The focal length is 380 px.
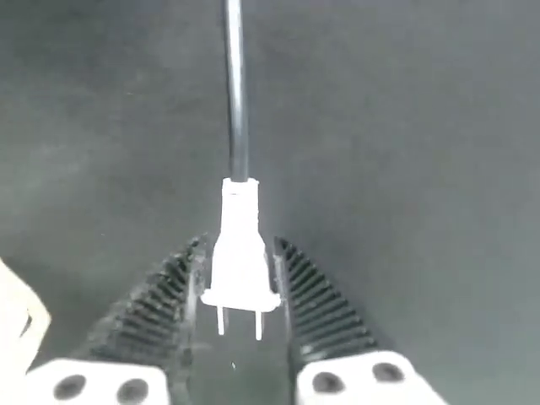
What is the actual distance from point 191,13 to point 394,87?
13.3 cm

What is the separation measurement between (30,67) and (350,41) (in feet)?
0.559

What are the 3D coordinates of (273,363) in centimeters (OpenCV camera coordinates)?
(0.6, 12.6, 29.2)

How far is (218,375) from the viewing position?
0.915ft

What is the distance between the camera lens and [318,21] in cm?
21.7

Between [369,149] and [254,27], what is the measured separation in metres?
0.108

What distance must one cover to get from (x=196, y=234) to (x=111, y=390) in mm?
165

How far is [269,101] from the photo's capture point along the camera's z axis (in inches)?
8.81

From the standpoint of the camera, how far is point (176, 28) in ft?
0.642

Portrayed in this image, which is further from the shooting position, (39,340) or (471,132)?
(471,132)

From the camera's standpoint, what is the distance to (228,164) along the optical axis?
228mm

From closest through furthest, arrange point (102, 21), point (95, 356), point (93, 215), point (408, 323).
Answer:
point (95, 356), point (102, 21), point (93, 215), point (408, 323)

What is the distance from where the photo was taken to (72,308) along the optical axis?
0.746 ft

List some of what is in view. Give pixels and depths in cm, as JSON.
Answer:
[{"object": "white two-prong plug", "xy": [240, 269], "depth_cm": 12.3}]

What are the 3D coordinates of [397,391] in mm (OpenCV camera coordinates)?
(26, 38, 75)

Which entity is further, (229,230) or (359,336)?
(229,230)

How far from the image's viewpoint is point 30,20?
17.6 cm

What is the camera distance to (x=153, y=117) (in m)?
0.206
